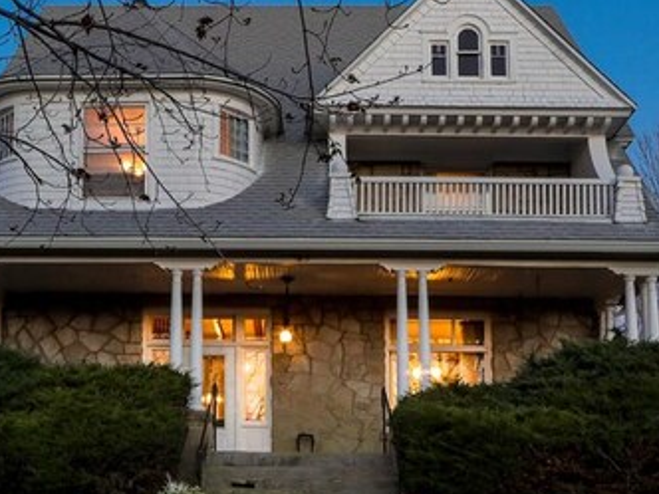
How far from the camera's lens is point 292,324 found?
1766 centimetres

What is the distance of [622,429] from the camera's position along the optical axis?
36.0 feet

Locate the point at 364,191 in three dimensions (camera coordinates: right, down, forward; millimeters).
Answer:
(542, -864, 16678)

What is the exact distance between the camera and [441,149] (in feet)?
59.0

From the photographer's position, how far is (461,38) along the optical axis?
707 inches

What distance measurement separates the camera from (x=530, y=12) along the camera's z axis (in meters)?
17.8

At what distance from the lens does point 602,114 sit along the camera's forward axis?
17.1 meters

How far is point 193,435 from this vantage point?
44.6 feet

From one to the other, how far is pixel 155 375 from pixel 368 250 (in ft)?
14.0

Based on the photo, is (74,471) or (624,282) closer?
(74,471)

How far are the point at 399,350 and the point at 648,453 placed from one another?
4987 mm

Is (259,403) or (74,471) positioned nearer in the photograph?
(74,471)

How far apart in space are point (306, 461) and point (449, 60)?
25.0 feet

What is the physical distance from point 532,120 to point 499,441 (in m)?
7.55

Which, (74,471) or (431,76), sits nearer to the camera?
(74,471)

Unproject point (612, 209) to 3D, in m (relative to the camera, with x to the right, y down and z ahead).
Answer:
(4.36, -0.58, 16.42)

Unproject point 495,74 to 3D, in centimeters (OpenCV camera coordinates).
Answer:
(274, -285, 1778)

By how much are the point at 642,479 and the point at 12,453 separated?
6.63m

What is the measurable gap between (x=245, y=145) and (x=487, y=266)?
4.58 meters

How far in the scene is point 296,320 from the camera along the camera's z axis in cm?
1767

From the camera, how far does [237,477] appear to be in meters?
12.8
